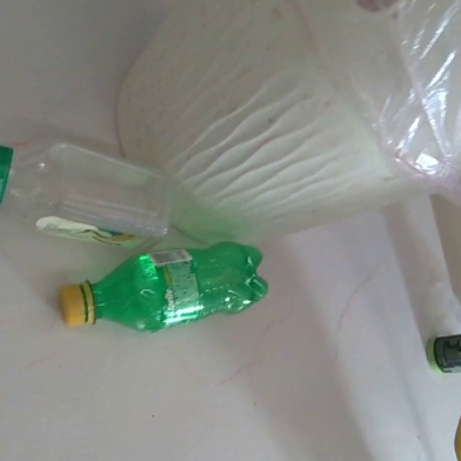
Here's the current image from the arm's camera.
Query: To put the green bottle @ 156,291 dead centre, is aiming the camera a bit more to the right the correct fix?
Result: No.
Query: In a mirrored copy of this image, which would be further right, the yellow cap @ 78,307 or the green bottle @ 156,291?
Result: The yellow cap.
